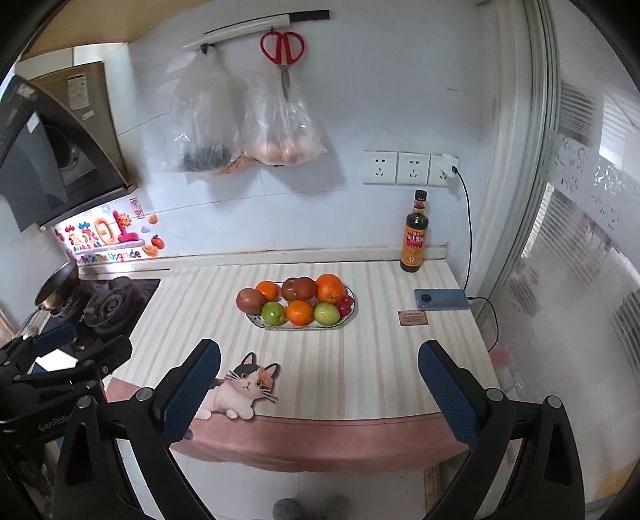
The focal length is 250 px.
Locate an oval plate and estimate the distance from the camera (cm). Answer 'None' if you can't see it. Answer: column 256, row 321, 58.8 centimeters
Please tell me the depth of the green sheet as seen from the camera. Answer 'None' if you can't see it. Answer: None
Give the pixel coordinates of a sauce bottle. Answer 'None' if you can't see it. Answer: column 415, row 236
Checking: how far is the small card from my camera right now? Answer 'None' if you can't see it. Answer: The depth is 58.4 centimeters.
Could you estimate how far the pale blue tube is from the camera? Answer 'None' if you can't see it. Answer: None
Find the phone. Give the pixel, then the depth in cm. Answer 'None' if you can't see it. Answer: column 441, row 299, 61.1 centimeters
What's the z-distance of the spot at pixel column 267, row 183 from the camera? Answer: Looks like 61.9 centimeters.
